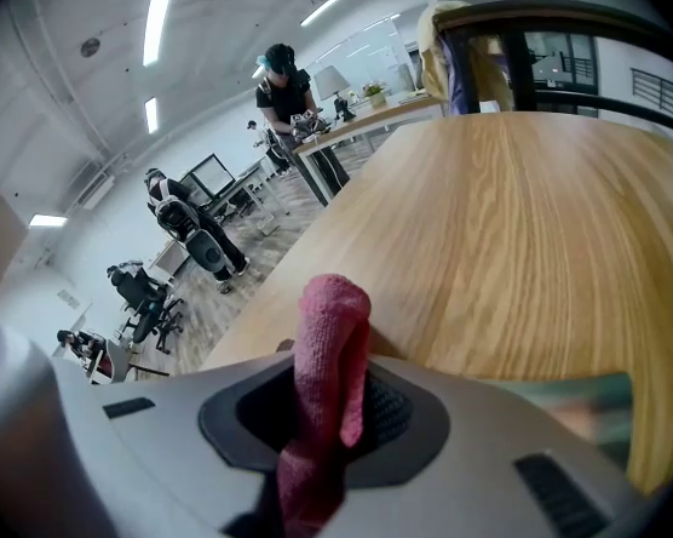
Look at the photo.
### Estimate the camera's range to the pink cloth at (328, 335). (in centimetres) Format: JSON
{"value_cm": 7.5}

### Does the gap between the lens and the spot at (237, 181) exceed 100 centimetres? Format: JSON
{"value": true}

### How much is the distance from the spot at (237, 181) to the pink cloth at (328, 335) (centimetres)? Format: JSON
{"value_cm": 247.9}

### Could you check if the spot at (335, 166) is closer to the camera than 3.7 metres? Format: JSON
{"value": true}

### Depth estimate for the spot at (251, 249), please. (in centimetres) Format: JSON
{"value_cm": 229.7}

